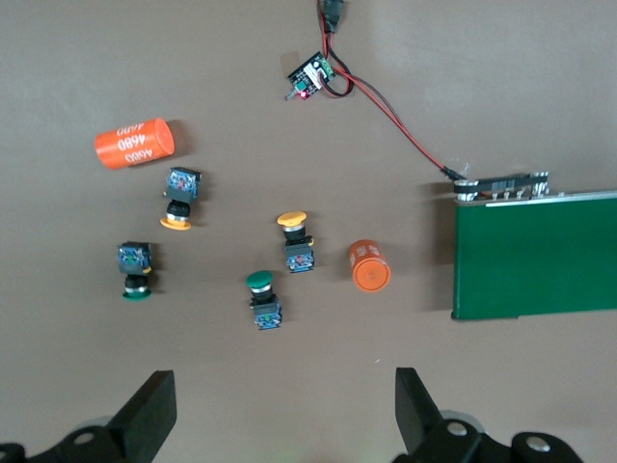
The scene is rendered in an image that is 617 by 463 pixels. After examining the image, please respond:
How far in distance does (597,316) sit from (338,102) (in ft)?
1.610

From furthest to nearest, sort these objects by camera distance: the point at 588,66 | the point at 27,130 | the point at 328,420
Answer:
the point at 328,420, the point at 27,130, the point at 588,66

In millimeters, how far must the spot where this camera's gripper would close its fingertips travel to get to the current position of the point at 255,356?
438

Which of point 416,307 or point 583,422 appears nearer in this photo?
point 416,307

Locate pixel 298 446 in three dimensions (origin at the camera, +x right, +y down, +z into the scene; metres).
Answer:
(-0.023, 0.354, 0.625)

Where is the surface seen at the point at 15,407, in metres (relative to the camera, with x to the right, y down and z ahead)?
(-0.487, 0.283, 0.611)

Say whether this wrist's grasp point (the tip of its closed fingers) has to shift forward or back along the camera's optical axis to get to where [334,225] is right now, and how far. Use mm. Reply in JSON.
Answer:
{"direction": "forward", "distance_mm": 353}

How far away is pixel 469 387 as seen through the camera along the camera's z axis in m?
0.587

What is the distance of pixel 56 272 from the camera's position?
544 millimetres

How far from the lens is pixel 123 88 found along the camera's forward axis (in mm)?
471

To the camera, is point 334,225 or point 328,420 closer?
point 334,225

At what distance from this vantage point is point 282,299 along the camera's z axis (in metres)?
0.551

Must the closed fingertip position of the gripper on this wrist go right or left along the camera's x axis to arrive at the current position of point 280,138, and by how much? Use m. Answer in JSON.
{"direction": "left", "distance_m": 0.031}

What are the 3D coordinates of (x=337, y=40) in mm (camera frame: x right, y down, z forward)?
(32, -236, 451)

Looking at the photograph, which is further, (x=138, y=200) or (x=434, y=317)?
(x=434, y=317)

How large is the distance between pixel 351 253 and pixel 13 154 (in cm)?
47.2

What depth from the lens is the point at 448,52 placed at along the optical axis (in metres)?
0.452

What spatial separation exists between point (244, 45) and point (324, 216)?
23.6 cm

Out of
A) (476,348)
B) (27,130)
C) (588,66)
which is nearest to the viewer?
(588,66)

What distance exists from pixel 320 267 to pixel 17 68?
1.524 ft

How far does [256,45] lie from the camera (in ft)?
1.489

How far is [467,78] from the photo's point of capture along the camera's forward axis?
1.508 ft

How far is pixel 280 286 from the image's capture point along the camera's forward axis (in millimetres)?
545

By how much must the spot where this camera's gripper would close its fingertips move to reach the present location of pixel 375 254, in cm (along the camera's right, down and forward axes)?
(8.9, -3.9, 30.0)

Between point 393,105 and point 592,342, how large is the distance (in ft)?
1.533

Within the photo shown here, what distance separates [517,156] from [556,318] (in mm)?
255

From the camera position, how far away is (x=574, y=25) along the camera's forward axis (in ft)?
1.448
